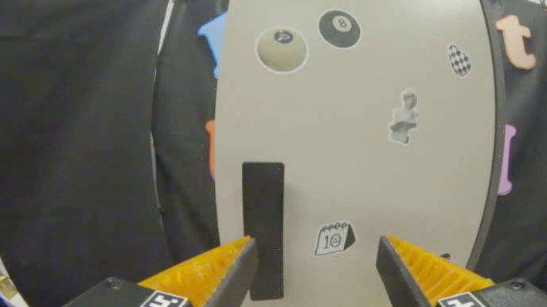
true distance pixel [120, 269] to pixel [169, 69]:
102.8cm.
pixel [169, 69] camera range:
101.6cm.
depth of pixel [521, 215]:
63.3cm.
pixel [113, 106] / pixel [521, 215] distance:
172.2cm.
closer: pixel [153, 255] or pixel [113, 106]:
Pixel [113, 106].
